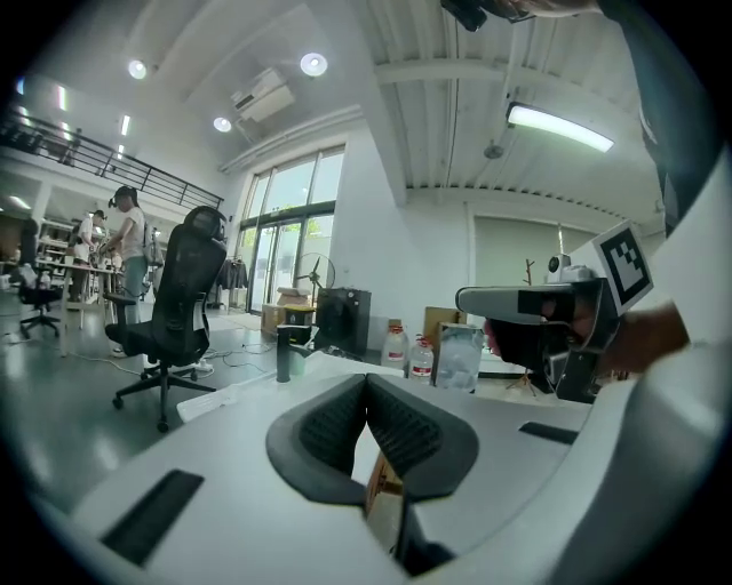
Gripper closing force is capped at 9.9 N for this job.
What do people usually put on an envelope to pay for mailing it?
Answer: A postage stamp
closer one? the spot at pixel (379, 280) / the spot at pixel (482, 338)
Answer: spot at pixel (482, 338)
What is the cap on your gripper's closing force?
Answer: 9.9 N
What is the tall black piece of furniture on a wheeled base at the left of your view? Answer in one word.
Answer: Chair
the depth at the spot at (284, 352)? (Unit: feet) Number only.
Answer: 1.7
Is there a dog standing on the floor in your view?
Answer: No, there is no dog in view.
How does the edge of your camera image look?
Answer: The image is strongly curved by a wide-angle lens, with the corners going dark.
